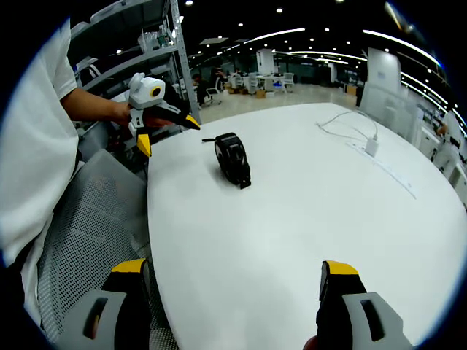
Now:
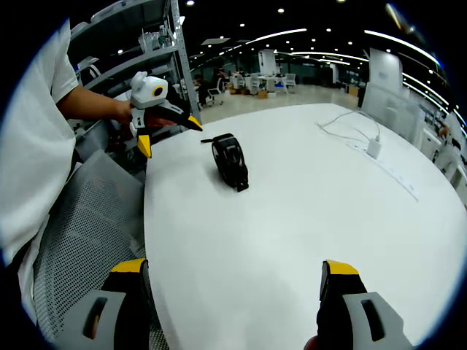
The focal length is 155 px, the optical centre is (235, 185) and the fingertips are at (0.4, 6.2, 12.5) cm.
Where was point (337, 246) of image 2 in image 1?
[336, 245]
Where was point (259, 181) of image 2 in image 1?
[260, 180]
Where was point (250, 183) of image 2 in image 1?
[252, 180]
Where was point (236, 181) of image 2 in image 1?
[239, 179]
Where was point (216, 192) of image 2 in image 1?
[218, 190]
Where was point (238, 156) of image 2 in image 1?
[241, 154]
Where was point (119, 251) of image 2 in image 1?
[122, 250]
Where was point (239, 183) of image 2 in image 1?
[242, 180]
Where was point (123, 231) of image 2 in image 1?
[126, 230]
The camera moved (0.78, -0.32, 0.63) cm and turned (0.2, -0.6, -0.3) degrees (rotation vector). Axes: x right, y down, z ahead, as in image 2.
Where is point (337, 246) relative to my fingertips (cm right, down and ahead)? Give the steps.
In image 1: (336, 245)
Lens distortion: too large to triangulate
Estimated depth: about 18.1 cm
Right of the camera: about 15.2 cm
Down from the camera: about 9.1 cm
From the fingertips = (right, down, depth) - fingertips = (15.2, 9.1, 18.1) - (0.4, 6.2, 12.5) = (14.8, 2.9, 5.6) cm
Between the fingers? no
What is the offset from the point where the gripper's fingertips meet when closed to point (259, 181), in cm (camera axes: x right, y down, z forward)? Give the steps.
In image 1: (260, 180)
Lens distortion: small
Corrected for the turn = (260, 180) rotated by (-0.2, 0.6, 0.3) degrees = (262, 181)
Parallax in x = 262 - 259 = 3 px, too small to triangulate
Estimated depth: about 29.8 cm
Right of the camera = (x - centre x) * depth / focal length = (259 - 235) * 29.8 / 155 = 4.6 cm
Down from the camera = (y - centre y) * depth / focal length = (181 - 185) * 29.8 / 155 = -0.8 cm
From the fingertips = (right, down, depth) - fingertips = (4.6, -0.8, 29.8) - (0.4, 6.2, 12.5) = (4.2, -7.0, 17.3) cm
Between the fingers? no
